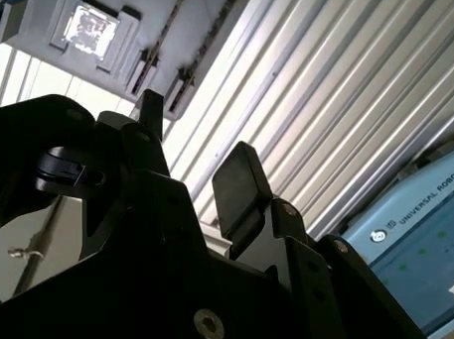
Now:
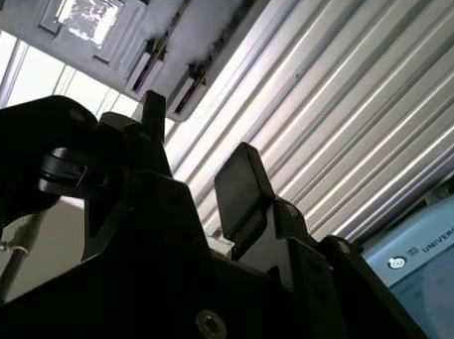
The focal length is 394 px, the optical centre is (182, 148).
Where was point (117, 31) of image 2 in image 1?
[116, 44]
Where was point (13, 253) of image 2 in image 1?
[29, 258]
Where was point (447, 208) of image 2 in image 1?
[416, 182]
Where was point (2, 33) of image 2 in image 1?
[18, 52]
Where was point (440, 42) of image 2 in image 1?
[393, 36]
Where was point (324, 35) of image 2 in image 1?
[292, 36]
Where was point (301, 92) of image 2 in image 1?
[278, 88]
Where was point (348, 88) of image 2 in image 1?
[318, 81]
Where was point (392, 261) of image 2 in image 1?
[374, 234]
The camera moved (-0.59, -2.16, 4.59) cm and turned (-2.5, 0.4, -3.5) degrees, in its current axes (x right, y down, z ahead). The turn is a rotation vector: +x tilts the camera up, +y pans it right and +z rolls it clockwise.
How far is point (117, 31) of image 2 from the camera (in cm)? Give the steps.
Match in image 1: (116, 44)
Lens distortion: small
Corrected for the turn = (116, 44) rotated by (2.5, -0.4, 3.5) degrees = (119, 21)
Shift in y = 21 - 31 = -10 px
Pixels from centre = 21 - 148 = -127 px
Depth = (focal length · move down - pixels from centre · move ahead) / shift = (394 · (-2.16) - (-127) · 4.59) / (-10) = (-851.04 - (-582.93)) / (-10) = -268.11 / (-10) = 26.8 cm
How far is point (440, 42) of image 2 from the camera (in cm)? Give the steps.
Match in image 1: (393, 36)
Lens distortion: small
Corrected for the turn = (393, 36) rotated by (2.5, -0.4, 3.5) degrees = (399, 31)
Shift in x = 399 - 440 = -41 px
Pixels from centre = 399 - 182 = 217 px
Depth = (focal length · move right - pixels from centre · move ahead) / shift = (394 · (-0.59) - 217 · 4.59) / (-41) = (-232.46 - 996.03) / (-41) = -1228.49 / (-41) = 30.0 cm
